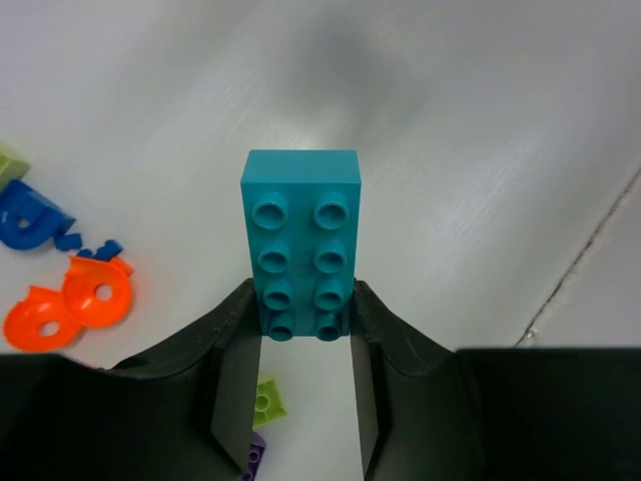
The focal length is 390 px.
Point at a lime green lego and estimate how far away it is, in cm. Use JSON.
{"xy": [270, 410], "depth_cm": 28.9}
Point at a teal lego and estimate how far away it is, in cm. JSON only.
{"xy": [301, 194], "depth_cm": 10.2}
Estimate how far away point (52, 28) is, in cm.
28.2
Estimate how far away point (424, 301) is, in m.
0.324
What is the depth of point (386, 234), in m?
0.318
